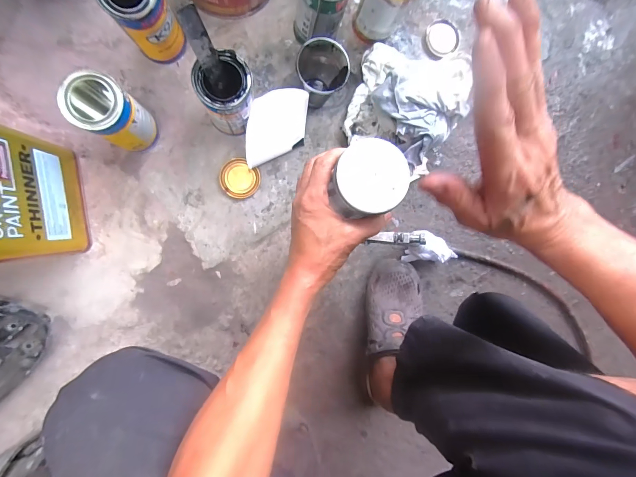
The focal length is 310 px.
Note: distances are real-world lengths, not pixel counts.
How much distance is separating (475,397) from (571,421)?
0.093 metres

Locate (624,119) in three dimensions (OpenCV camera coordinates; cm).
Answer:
(61.8, -24.0, 63.3)

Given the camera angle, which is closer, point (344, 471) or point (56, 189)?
point (56, 189)

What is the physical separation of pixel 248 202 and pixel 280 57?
25.1 cm

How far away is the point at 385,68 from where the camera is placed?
0.521 metres

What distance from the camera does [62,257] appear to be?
50.2cm

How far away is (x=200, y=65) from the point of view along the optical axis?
392 millimetres

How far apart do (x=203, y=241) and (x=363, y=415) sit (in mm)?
450

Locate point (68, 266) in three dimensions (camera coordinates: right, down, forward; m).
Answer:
(-0.400, 0.045, 0.504)

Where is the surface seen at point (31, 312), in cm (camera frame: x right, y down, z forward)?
(-42.6, 11.0, 46.7)

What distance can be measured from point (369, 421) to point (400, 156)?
527 mm

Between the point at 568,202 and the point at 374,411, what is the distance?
0.526 m

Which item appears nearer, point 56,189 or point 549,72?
point 56,189

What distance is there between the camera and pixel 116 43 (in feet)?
1.634

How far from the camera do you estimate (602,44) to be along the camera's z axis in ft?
2.026

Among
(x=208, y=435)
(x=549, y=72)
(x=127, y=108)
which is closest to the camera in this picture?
(x=208, y=435)

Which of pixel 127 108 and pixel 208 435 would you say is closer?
pixel 208 435

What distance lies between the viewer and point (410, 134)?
20.61 inches

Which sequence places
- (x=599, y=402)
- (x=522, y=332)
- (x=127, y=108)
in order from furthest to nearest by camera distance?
(x=127, y=108), (x=522, y=332), (x=599, y=402)

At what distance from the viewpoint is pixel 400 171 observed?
1.093ft

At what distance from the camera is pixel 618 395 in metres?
0.204

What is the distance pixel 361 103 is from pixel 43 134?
50.8cm

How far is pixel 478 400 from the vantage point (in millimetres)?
288
